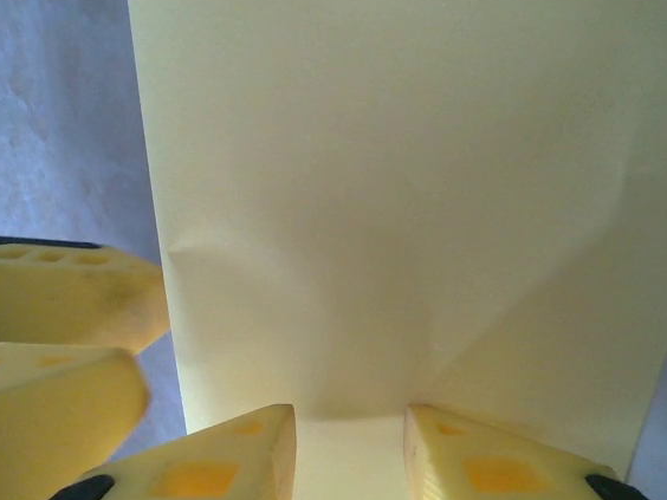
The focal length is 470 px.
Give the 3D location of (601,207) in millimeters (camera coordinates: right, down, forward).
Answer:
(38, -6, 64)

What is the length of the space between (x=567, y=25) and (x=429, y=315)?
5.0 cm

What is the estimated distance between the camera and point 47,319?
0.137 m

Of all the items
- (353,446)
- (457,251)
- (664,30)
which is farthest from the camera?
(353,446)

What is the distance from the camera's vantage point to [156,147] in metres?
0.107

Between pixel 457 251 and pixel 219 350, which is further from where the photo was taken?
pixel 219 350

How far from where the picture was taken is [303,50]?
8.5 cm

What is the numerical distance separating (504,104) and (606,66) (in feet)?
0.046

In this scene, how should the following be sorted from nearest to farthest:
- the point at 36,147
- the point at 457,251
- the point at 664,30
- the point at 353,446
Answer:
the point at 664,30, the point at 457,251, the point at 353,446, the point at 36,147

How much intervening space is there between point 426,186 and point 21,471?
0.085 metres

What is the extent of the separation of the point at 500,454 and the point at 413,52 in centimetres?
6.4

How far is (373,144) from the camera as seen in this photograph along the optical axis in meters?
0.082

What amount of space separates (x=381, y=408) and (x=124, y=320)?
86mm

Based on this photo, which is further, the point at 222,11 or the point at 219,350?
the point at 219,350

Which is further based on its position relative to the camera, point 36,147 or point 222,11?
point 36,147

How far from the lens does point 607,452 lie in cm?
7.5

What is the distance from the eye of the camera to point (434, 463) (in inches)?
2.64

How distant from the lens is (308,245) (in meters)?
0.092

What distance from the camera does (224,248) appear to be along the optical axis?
102 mm

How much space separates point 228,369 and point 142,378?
0.021 metres

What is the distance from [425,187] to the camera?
0.079 meters

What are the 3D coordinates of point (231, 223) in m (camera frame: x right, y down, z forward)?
(-0.022, -0.006, 0.100)

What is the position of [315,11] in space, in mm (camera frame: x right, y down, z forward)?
(-3, -42, 82)
